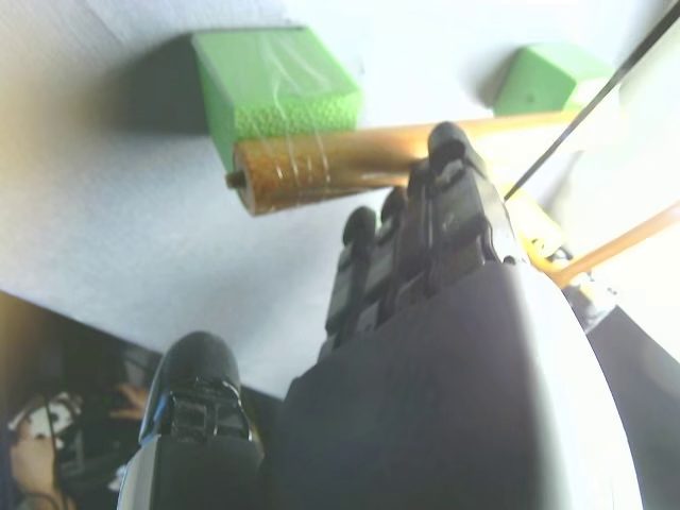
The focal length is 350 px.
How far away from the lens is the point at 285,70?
15.6cm

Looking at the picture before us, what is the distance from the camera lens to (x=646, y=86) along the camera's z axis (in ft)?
1.25

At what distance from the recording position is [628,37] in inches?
13.14

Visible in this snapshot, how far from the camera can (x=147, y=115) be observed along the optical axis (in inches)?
7.10

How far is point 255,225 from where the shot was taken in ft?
0.93

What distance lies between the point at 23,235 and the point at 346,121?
7.67 inches

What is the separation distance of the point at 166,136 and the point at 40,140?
56mm

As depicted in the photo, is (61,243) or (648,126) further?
(648,126)

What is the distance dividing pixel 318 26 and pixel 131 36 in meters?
0.09

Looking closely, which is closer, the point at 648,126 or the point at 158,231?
the point at 158,231

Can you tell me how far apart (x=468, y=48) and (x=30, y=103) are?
10.27 inches

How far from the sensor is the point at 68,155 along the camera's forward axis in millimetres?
176

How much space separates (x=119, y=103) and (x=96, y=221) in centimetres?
7.9

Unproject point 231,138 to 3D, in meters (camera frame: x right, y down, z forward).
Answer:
(-0.059, -0.059, 0.154)

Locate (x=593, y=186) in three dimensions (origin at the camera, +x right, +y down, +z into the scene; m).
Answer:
(0.324, -0.120, 0.492)

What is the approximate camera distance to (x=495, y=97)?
30.7 centimetres

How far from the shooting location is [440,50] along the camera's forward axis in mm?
242

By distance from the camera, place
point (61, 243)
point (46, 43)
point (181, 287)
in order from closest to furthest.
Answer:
point (46, 43), point (61, 243), point (181, 287)

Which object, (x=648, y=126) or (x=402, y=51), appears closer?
(x=402, y=51)

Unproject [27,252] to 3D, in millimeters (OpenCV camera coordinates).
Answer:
(-200, -11, 204)

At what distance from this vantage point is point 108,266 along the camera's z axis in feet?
0.80

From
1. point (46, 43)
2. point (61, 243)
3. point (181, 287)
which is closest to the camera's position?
point (46, 43)

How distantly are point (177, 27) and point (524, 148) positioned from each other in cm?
19.7
